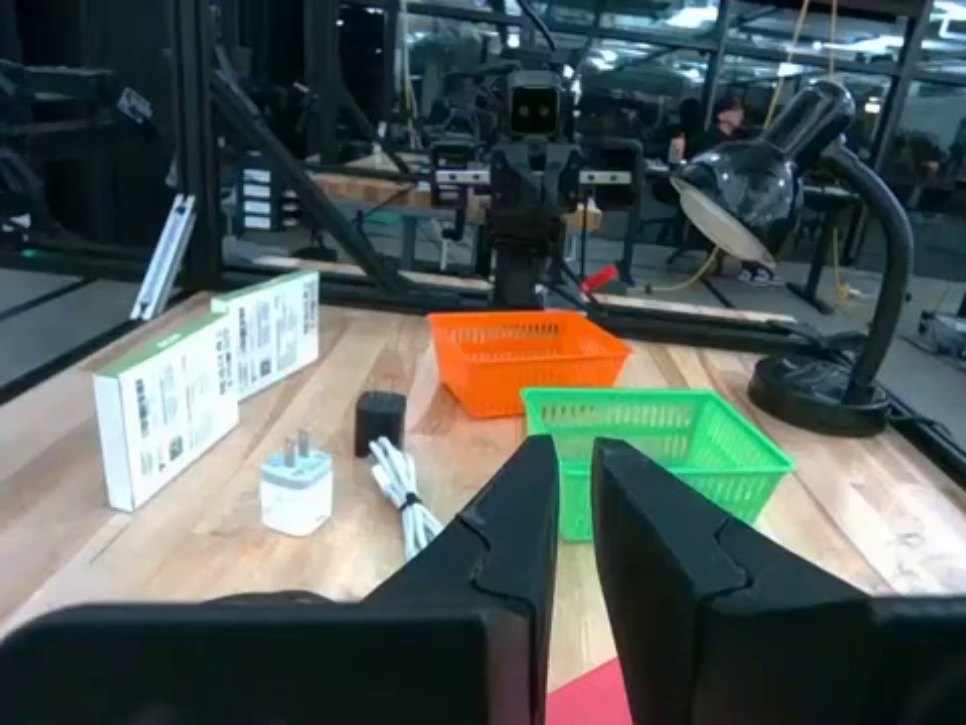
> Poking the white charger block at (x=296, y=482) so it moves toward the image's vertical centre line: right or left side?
left
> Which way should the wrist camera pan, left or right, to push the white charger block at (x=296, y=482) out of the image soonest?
right
